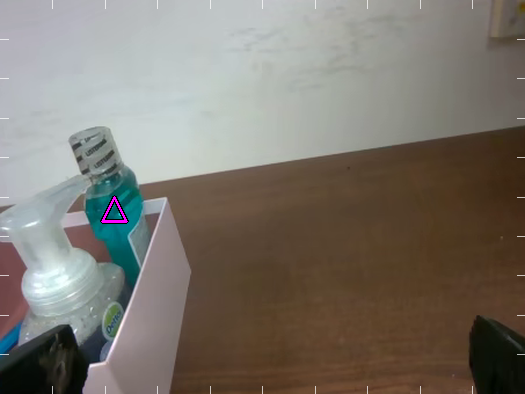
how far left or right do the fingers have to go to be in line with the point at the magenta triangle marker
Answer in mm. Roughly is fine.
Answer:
It's 112 mm to the left.
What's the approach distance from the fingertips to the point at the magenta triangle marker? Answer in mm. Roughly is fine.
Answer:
189 mm.
